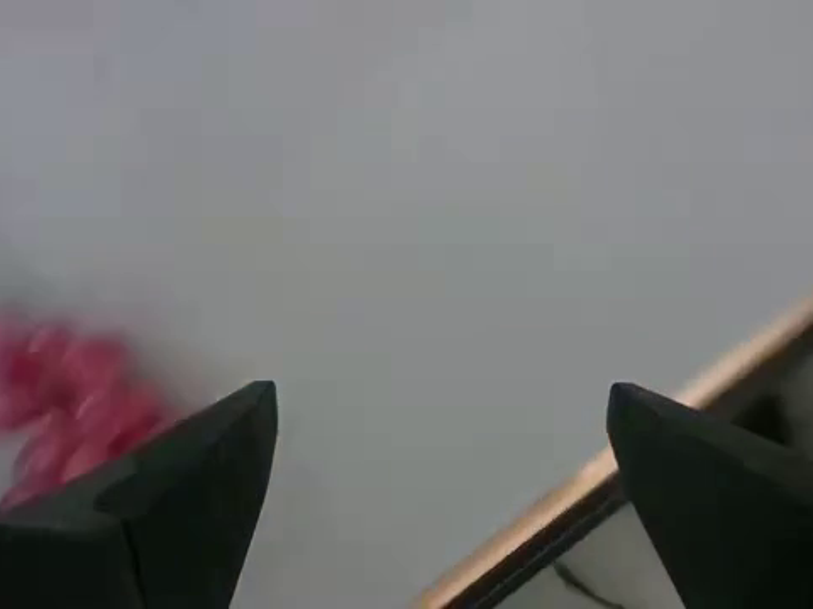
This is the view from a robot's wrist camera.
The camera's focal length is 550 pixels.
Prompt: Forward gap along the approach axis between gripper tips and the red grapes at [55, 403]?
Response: 6.9 cm

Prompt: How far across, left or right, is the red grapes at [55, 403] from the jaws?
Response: left 12.8 cm

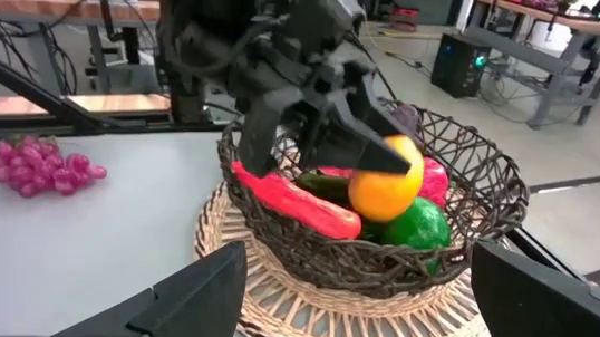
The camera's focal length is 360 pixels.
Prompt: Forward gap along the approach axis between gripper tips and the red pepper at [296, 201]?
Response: 21.5 cm

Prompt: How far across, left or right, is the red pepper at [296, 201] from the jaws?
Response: left 4.4 cm

